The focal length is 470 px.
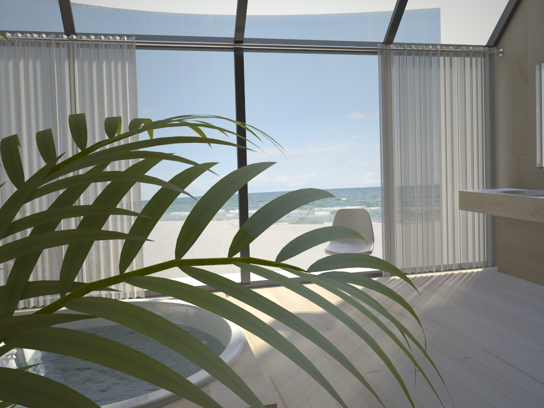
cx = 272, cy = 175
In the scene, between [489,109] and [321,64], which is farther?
[321,64]

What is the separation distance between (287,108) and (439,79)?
10277 millimetres

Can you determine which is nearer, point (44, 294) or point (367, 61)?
point (44, 294)

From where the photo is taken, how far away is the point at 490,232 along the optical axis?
4453mm

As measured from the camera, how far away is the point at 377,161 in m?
14.4

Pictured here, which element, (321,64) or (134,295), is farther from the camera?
(321,64)

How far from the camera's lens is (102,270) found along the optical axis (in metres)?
3.70

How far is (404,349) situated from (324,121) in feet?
47.0

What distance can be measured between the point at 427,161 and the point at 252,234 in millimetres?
4224

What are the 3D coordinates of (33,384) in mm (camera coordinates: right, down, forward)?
(-115, 101, 227)

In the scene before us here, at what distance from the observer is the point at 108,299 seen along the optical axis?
0.94ft

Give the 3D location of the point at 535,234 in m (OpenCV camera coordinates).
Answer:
(2.21, 0.49, 3.94)

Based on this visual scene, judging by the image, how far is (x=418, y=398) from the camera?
213 centimetres

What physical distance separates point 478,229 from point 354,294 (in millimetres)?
4488

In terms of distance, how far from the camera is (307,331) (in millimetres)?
284

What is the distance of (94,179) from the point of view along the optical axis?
1.20 feet

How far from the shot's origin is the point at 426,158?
4275 mm

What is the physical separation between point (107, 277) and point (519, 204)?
3240 mm

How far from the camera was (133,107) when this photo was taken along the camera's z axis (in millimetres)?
3739

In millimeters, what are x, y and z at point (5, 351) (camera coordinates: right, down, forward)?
(-293, 194, 517)

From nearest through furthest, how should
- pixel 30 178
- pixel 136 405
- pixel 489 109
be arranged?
pixel 30 178 < pixel 136 405 < pixel 489 109

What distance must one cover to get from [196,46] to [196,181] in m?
10.5

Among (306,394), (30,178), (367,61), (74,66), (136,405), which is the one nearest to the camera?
(30,178)
